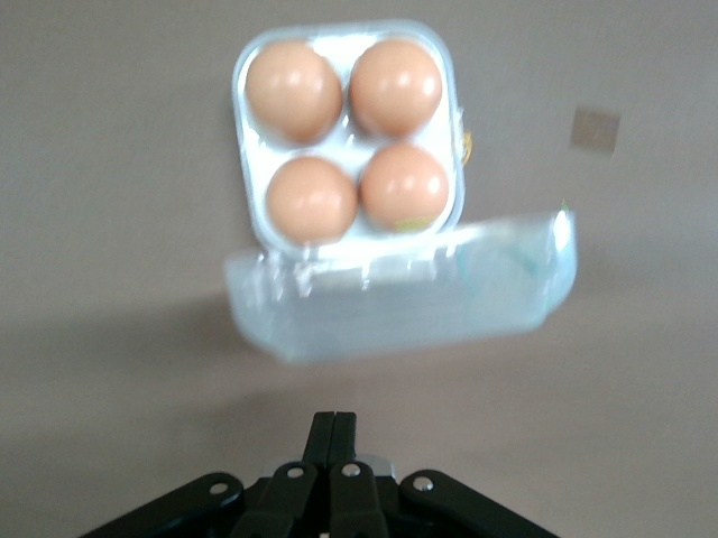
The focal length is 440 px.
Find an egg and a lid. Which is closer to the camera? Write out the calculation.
Egg: at (294, 90), depth ≈ 18.1 cm
Lid: at (404, 288), depth ≈ 23.2 cm
Depths: 18.1 < 23.2
Closer to the camera: egg
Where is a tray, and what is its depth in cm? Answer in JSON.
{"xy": [251, 202], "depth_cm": 21.3}
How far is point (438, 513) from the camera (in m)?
0.10
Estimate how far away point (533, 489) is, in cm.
27.7
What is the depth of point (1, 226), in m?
0.21
